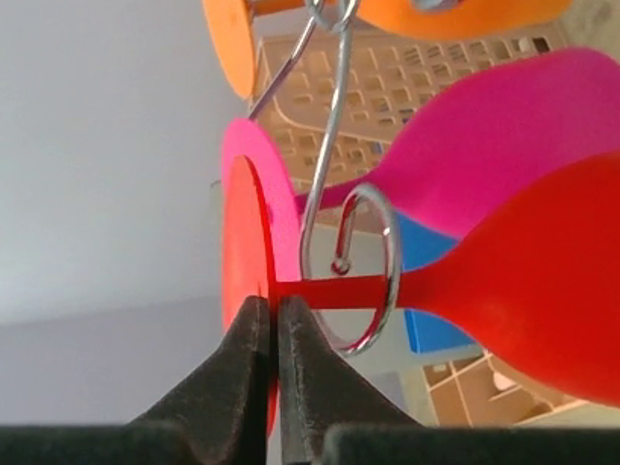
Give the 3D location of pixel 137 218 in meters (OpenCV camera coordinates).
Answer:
(-0.219, -0.017, 0.823)

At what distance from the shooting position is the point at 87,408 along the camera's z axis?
102.5 centimetres

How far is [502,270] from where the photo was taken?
0.171 metres

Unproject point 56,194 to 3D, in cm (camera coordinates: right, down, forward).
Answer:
(-28.6, -4.3, 73.0)

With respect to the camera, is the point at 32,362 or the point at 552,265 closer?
the point at 552,265

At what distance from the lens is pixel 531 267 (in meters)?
0.168

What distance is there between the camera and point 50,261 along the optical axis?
2.859 ft

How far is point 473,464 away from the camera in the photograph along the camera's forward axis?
0.033 m

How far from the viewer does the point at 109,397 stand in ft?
3.409

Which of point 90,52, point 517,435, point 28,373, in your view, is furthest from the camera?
point 28,373

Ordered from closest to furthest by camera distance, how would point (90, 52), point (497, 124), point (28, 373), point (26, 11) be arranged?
point (497, 124) → point (26, 11) → point (90, 52) → point (28, 373)

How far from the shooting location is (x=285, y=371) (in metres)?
0.098

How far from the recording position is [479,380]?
690mm

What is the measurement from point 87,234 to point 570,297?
29.60 inches

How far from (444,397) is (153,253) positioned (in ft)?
1.454

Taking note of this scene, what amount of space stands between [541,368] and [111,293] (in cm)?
93.1

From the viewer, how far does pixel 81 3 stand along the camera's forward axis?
1.647ft

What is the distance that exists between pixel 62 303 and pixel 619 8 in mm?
847

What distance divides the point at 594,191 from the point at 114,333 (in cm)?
101.2

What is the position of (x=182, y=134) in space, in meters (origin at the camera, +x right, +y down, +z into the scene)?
(-0.134, -0.103, 0.686)

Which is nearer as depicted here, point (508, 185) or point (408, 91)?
point (508, 185)

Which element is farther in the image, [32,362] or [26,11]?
[32,362]

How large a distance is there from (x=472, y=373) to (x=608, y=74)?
456 millimetres
